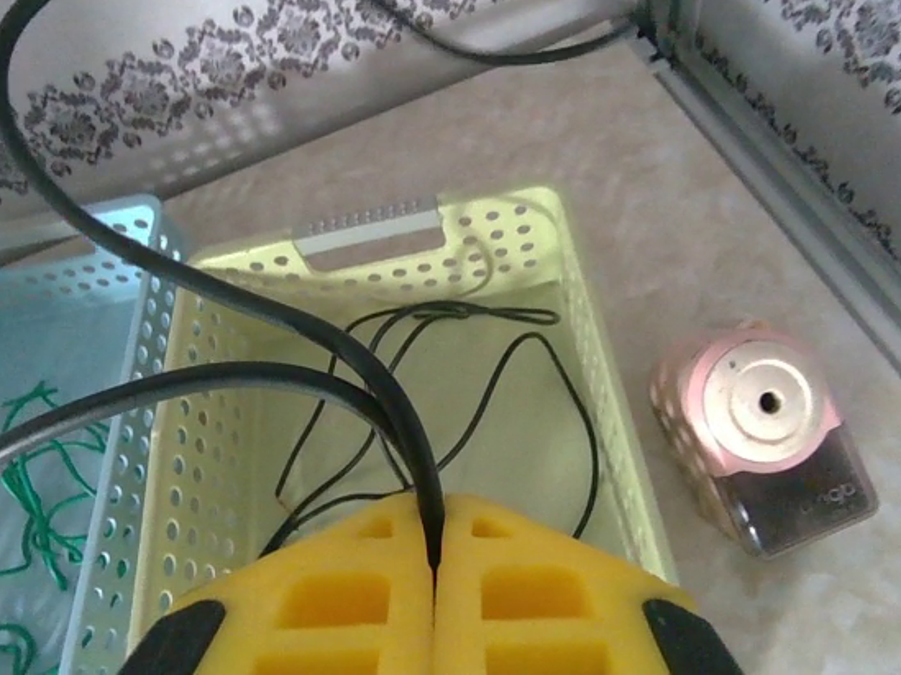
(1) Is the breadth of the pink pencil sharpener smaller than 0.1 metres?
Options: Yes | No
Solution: Yes
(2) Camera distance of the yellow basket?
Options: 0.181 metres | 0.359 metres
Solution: 0.359 metres
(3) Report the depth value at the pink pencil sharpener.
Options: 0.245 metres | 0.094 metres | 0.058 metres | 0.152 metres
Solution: 0.245 metres
